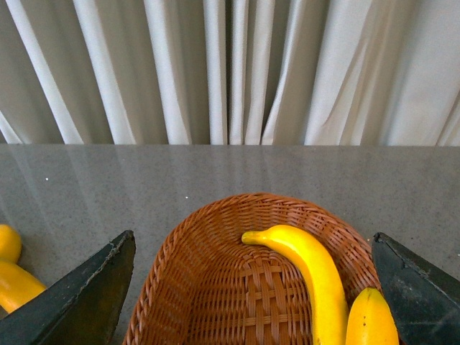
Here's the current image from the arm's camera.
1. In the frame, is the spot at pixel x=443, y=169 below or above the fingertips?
above
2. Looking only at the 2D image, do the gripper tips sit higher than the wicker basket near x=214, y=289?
yes
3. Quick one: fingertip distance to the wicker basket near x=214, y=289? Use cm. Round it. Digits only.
26
